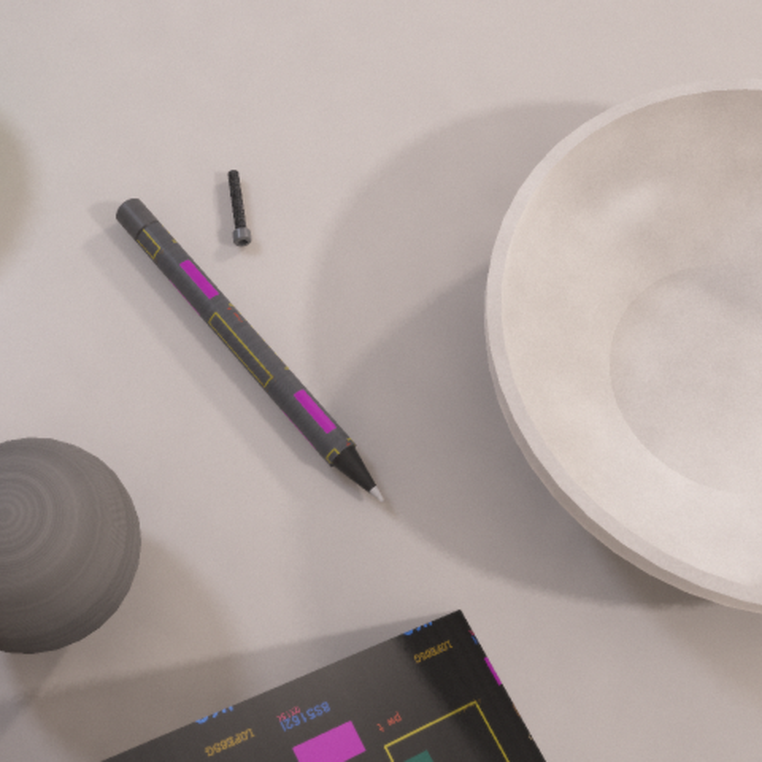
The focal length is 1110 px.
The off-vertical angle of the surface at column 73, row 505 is 54 deg.
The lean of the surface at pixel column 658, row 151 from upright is 37 deg.
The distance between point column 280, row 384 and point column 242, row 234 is 0.058 metres.
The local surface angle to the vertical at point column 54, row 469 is 54 deg.
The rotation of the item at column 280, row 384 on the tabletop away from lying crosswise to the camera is 50 deg.
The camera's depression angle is 67 deg.
